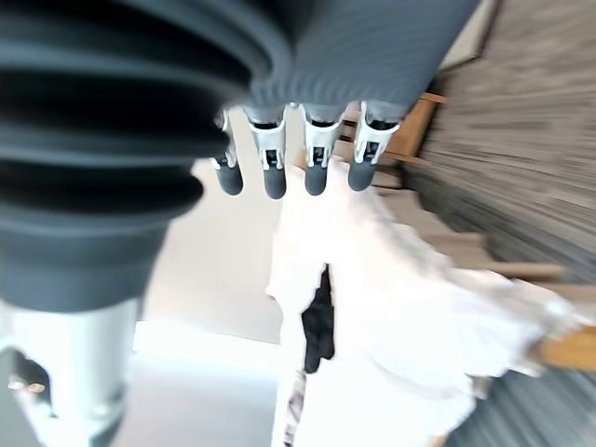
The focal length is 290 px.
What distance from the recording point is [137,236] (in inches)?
2.97

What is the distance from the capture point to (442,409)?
1.880 ft

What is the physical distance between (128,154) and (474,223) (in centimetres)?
130.4

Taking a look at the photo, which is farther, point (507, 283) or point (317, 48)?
point (507, 283)

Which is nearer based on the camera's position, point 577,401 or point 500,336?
point 500,336

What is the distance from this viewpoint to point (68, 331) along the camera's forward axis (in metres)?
0.09

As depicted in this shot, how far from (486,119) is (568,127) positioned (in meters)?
0.39

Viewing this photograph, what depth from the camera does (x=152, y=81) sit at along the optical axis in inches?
2.17

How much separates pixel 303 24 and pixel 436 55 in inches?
1.44

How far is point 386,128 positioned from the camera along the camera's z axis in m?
0.12

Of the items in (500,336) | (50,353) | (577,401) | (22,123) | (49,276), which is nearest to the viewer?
(22,123)

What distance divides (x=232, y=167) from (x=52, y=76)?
0.367 ft

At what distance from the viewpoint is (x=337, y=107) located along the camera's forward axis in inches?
4.30

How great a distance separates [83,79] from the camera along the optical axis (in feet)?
0.17

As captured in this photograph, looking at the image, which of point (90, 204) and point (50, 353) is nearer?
point (90, 204)

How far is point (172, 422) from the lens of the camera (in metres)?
1.65

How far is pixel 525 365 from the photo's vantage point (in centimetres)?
50.4

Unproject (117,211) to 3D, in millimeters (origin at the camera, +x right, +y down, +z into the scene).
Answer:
(-37, -6, 65)

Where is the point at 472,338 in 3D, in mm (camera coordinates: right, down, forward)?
(318, 170, 497)

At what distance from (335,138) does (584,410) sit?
888mm

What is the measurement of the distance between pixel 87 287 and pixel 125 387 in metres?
0.07

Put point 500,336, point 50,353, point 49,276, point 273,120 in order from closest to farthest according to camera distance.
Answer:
point 49,276 < point 50,353 < point 273,120 < point 500,336

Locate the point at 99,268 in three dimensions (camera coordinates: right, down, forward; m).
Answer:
(-0.048, 0.008, 0.077)
